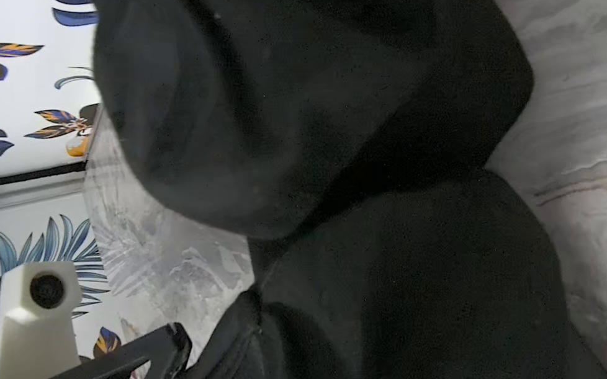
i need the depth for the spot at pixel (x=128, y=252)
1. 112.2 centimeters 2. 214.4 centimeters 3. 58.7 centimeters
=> 3
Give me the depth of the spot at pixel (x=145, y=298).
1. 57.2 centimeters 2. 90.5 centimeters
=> 1
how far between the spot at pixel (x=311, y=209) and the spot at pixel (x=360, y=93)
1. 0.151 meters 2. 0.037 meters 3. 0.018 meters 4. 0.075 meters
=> 2
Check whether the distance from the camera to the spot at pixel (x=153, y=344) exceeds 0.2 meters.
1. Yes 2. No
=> 1
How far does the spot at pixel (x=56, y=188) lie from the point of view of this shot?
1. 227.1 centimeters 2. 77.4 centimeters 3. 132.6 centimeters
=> 2
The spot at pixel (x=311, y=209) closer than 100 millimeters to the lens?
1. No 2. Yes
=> 1
